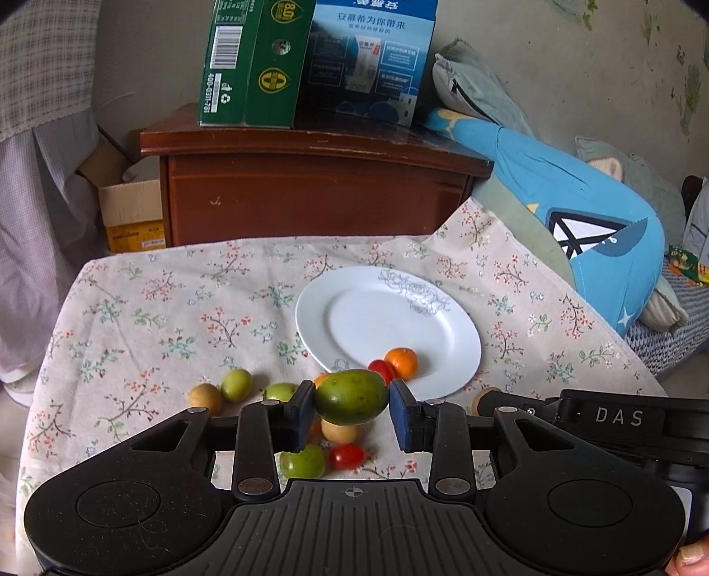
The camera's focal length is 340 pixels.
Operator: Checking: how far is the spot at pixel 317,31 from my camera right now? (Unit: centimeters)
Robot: 50.5 centimeters
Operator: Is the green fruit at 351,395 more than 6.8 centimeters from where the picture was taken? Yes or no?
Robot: yes
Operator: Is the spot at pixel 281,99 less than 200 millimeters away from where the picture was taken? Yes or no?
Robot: no
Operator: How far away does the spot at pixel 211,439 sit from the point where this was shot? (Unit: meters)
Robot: 0.085 meters
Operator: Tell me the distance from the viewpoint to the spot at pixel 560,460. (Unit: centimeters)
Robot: 6.0 centimeters
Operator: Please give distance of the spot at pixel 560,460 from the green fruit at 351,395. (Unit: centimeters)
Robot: 9.0 centimeters
